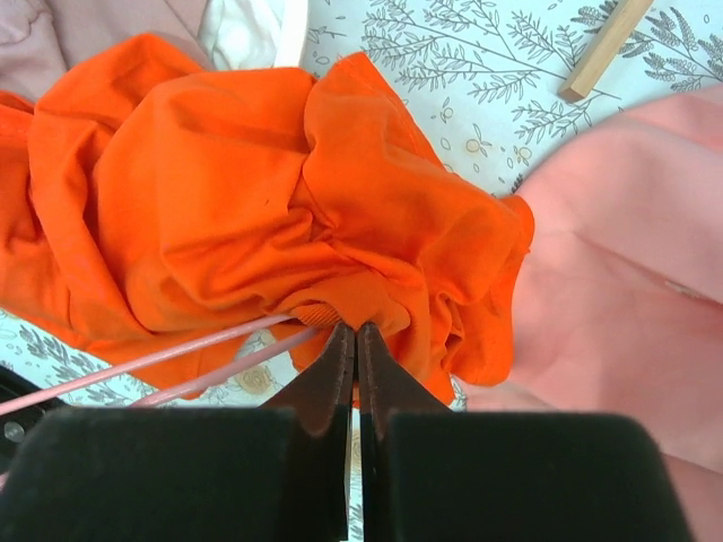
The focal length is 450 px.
Could you estimate how far point (329,146) is from the camera? Roughly 174mm
What distance separates point (468,81) from the camera? Roughly 282mm
Which has more distance from the camera: point (211,159) or point (482,236)? Point (482,236)
How far is point (379,123) from me, looking through this camera? Roughly 188mm
